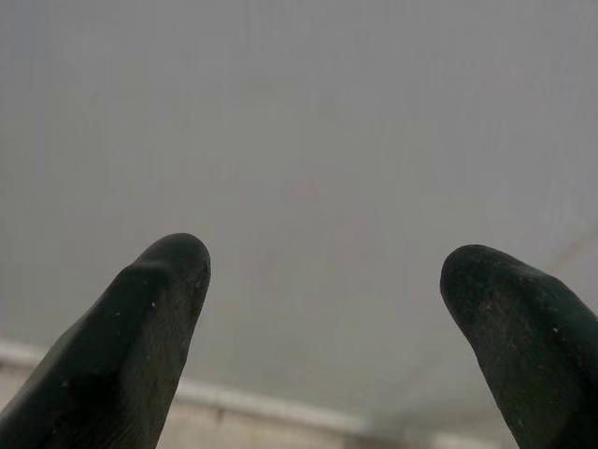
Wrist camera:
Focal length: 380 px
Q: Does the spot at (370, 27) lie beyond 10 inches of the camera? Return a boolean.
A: false
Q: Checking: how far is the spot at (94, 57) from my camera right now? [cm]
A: 21.3 centimeters
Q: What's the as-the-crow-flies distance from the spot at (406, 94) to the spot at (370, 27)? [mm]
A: 41 millimeters
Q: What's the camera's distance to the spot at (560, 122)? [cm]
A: 20.3 centimeters
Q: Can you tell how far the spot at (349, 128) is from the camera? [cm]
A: 22.5 centimeters
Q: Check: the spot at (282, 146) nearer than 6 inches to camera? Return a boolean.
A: false
